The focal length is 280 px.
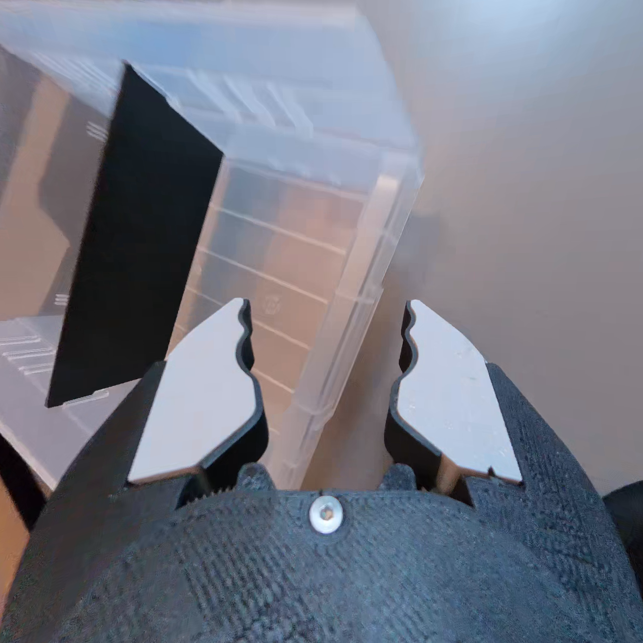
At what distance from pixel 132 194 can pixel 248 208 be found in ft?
0.23

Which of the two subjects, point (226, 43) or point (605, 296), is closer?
point (226, 43)

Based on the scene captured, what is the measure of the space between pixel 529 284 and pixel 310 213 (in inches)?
5.31

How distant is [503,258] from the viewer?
149mm

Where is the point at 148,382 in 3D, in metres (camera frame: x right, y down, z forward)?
(-0.049, 0.017, 0.082)

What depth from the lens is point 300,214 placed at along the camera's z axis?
19.3 cm

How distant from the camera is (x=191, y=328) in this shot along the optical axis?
23.6 centimetres

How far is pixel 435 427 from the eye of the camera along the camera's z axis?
0.07 meters

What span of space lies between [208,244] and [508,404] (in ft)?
0.72

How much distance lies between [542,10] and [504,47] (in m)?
0.02

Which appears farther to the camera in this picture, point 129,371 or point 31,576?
point 129,371

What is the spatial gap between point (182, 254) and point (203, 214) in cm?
3.5

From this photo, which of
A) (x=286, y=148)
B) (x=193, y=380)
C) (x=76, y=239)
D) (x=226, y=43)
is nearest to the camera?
(x=193, y=380)

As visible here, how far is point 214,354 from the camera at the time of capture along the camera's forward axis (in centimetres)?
9.2

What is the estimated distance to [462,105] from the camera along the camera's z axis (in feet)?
0.51

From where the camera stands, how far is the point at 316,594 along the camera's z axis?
0.136 ft

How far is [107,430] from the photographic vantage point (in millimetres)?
69

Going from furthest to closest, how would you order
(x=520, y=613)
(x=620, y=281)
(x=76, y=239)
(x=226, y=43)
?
1. (x=76, y=239)
2. (x=620, y=281)
3. (x=226, y=43)
4. (x=520, y=613)

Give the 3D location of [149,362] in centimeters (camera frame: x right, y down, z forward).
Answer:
(-13.8, 3.3, 23.1)

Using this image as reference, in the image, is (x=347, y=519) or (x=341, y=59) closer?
(x=347, y=519)

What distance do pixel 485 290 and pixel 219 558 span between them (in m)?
0.16

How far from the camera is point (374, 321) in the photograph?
17.9 cm

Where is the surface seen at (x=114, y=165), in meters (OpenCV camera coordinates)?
(-0.111, -0.084, 0.154)
